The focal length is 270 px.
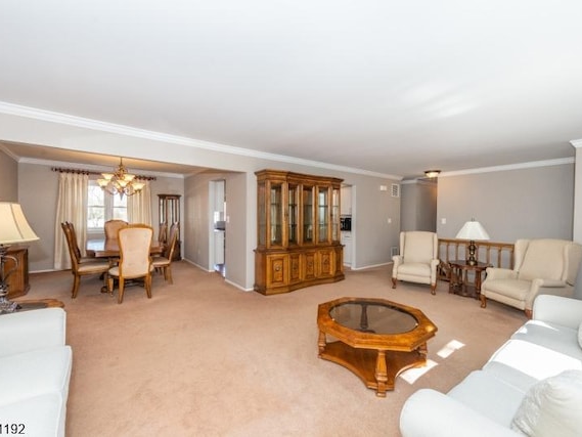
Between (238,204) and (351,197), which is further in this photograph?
(351,197)

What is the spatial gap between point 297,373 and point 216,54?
241 cm

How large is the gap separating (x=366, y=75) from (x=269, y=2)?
94 cm

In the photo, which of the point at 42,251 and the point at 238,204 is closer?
the point at 238,204

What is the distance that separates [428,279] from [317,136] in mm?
2897

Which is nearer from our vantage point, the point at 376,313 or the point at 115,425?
the point at 115,425

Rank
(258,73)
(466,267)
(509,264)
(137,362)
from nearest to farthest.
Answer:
(258,73) < (137,362) < (466,267) < (509,264)

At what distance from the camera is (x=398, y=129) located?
10.6ft

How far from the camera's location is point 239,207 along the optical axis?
186 inches

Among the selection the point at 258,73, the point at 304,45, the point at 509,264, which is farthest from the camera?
the point at 509,264

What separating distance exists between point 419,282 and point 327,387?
3.23 m

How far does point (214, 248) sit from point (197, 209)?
120 cm

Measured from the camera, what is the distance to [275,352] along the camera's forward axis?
2.53 m

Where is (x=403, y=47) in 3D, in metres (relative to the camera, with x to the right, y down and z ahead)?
(0.69, -1.05, 1.66)

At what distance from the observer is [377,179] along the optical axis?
21.6ft

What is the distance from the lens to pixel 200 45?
1705 millimetres

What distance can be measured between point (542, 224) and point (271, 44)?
583 centimetres

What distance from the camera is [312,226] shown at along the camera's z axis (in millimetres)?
4955

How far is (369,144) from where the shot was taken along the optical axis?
13.1 feet

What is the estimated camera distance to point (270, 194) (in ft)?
14.6

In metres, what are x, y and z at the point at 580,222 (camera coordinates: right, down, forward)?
(3.88, 0.05, 3.56)

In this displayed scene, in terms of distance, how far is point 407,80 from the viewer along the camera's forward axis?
207 centimetres

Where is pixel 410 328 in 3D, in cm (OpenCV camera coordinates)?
(99, 91, 224)
